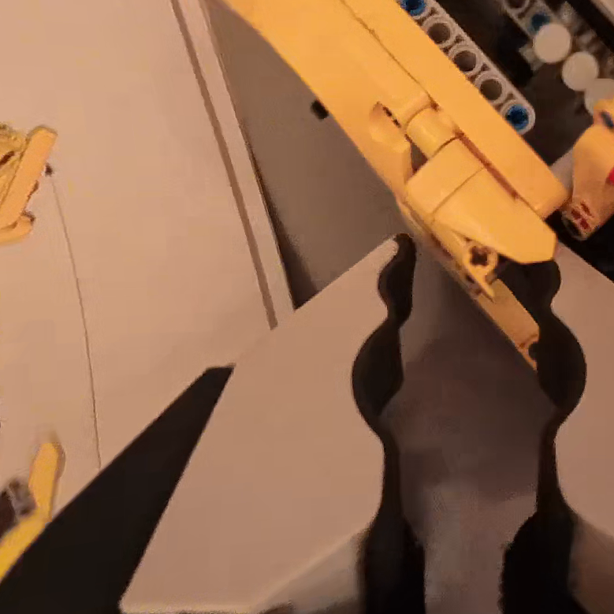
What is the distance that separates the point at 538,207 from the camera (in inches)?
4.48

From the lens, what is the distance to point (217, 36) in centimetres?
21.4

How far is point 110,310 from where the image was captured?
0.200 meters

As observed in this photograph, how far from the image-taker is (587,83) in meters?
0.120

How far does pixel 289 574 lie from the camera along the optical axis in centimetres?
6.9

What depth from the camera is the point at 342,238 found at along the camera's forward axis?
20.0 cm

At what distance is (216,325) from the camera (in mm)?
191
